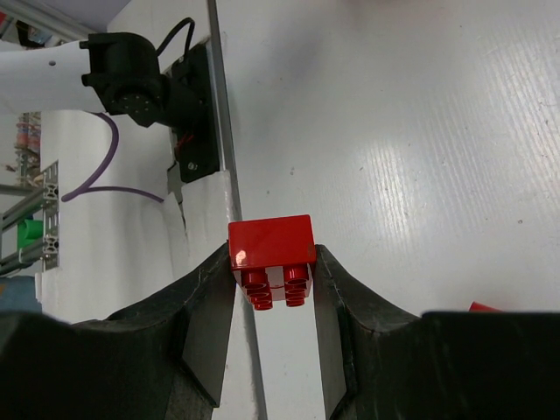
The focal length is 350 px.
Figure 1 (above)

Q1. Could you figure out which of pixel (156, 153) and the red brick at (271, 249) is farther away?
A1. pixel (156, 153)

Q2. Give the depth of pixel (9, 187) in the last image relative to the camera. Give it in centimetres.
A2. 176.2

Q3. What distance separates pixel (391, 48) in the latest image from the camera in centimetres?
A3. 33.6

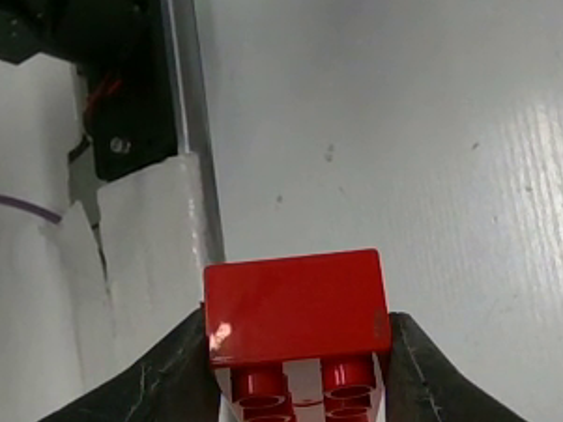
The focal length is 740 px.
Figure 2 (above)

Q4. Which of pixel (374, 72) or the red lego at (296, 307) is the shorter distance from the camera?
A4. red lego at (296, 307)

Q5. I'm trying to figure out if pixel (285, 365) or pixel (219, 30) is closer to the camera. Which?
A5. pixel (285, 365)

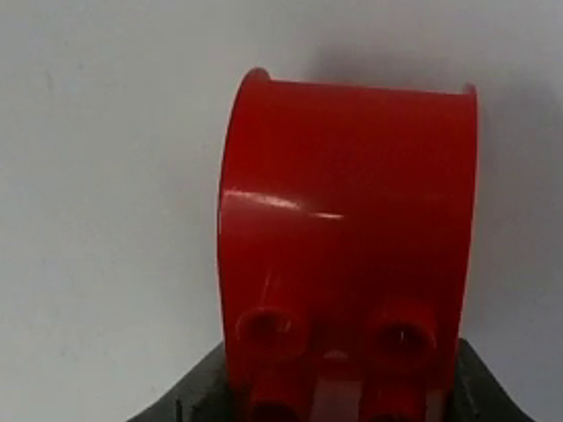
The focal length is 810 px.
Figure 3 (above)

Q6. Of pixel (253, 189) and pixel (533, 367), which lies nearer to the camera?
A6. pixel (253, 189)

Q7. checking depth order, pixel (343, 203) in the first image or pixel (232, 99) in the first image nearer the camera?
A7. pixel (343, 203) in the first image

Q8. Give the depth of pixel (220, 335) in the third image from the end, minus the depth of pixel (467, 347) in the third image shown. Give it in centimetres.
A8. -2.2

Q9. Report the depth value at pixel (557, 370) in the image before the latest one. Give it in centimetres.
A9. 30.1

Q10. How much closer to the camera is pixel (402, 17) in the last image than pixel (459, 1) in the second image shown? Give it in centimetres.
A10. 22.9

